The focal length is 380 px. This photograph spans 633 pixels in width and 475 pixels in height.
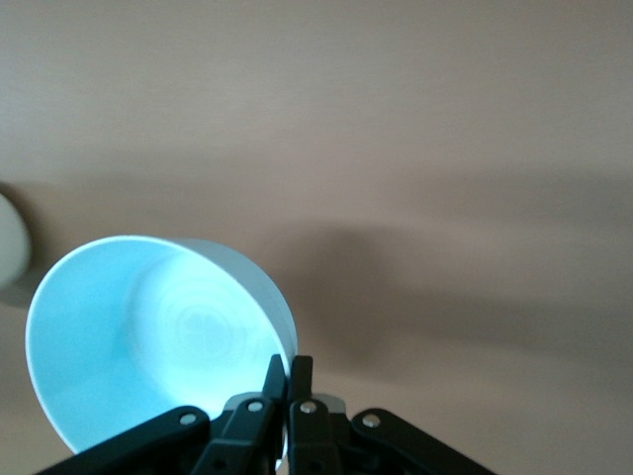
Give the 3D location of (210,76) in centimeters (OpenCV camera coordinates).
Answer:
(-7.7, -11.5, 27.1)

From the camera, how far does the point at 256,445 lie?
0.310 ft

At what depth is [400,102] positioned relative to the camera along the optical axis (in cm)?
24.3

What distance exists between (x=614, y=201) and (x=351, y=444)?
0.219 m

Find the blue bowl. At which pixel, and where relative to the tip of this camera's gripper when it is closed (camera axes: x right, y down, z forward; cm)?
(149,337), offset (-7.7, -0.8, 3.4)

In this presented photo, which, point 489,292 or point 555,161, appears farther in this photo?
point 489,292

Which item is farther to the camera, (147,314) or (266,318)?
(147,314)

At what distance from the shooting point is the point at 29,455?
44.1 centimetres

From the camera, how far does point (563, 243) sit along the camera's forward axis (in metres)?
0.238

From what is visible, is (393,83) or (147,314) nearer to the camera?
(147,314)

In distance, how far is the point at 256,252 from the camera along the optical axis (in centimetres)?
29.7

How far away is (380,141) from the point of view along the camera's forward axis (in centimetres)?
25.2

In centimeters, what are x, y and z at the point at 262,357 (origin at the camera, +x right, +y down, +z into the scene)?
(-2.8, 5.9, 19.1)

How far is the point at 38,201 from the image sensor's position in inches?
13.44

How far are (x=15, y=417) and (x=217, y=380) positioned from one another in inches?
15.47

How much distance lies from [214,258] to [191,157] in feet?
0.560

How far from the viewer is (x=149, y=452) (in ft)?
0.318

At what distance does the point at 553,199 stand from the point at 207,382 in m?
0.228
